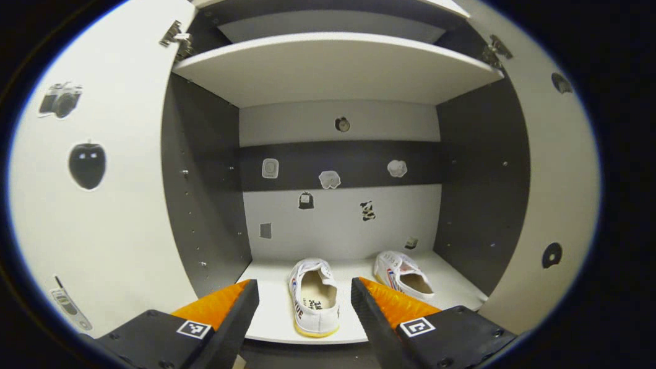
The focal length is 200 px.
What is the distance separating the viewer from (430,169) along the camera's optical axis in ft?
1.436

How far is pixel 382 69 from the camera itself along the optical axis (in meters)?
0.246

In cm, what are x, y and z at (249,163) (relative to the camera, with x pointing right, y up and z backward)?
(-17.4, 5.3, -41.2)

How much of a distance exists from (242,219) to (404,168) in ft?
1.292

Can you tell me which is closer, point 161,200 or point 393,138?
point 161,200

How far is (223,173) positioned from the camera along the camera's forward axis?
0.327 metres

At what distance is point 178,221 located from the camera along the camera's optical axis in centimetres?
18.2

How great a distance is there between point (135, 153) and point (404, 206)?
1.640 ft

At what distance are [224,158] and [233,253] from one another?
0.711 feet

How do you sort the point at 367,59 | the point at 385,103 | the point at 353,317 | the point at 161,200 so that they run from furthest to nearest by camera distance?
1. the point at 385,103
2. the point at 353,317
3. the point at 367,59
4. the point at 161,200

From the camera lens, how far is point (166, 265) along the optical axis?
0.461 ft

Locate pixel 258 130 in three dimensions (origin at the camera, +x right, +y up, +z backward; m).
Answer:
(-0.151, 0.136, -0.403)

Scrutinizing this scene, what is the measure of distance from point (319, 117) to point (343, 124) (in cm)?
5.4

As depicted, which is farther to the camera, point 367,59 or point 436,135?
point 436,135

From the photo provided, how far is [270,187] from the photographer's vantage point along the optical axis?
0.425m

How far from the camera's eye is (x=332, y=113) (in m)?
0.407

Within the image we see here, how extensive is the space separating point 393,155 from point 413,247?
10.89 inches

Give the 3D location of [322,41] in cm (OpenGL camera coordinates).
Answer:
(0.1, 18.7, -17.1)

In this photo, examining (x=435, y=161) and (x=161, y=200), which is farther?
(x=435, y=161)

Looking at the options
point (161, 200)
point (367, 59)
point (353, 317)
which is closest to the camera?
point (161, 200)

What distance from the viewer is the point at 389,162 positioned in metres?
0.431

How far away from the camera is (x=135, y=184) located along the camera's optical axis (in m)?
0.114

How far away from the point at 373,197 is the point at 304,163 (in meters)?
0.178
